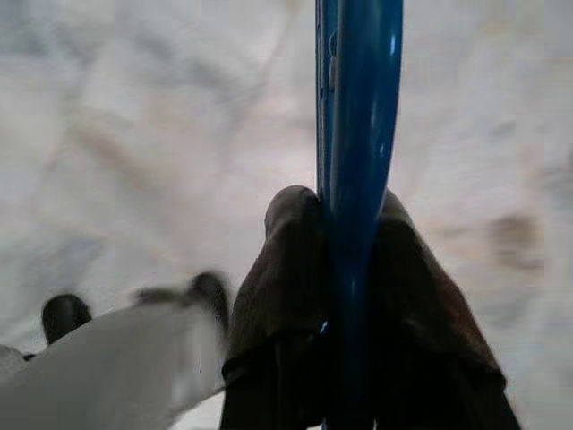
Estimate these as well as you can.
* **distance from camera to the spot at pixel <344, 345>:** 6.2 centimeters
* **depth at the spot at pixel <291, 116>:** 59.7 centimeters
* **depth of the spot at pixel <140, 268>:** 57.2 centimeters
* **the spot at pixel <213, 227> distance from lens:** 58.2 centimeters
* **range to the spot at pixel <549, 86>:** 81.6 centimeters
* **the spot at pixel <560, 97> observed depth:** 81.6 centimeters
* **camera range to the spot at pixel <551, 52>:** 82.2 centimeters
